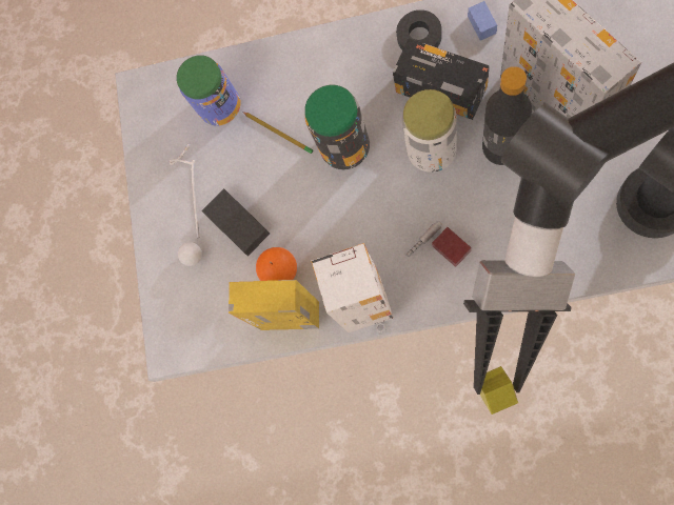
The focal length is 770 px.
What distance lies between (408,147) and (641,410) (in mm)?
1129

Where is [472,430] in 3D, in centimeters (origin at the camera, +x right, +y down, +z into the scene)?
(33.7, 44.5, 191.7)

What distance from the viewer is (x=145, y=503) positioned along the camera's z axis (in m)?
1.998

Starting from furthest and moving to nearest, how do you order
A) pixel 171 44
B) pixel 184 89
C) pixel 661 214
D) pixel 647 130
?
pixel 171 44 > pixel 184 89 > pixel 661 214 > pixel 647 130

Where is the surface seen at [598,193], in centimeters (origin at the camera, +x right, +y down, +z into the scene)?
(37.9, -8.6, 111.3)

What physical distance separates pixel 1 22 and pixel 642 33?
199.5cm

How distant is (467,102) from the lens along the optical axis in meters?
1.114

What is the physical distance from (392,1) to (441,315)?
4.516 ft

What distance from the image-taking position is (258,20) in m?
2.268

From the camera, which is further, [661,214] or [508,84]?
[661,214]

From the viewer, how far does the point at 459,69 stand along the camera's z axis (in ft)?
3.646

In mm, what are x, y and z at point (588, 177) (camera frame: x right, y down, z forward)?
(251, -75, 769)

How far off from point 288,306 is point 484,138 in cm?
37.9

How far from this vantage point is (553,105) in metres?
1.082

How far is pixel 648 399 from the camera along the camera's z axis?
1872mm

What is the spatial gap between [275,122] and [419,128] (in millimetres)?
284

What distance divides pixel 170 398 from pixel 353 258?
1263 mm

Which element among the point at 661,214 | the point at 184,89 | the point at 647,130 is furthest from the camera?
the point at 184,89

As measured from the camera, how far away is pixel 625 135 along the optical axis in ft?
2.518

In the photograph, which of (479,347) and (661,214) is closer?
(479,347)

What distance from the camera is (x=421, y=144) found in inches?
41.16

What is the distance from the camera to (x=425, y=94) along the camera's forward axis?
103.5 cm

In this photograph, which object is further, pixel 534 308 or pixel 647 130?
pixel 534 308
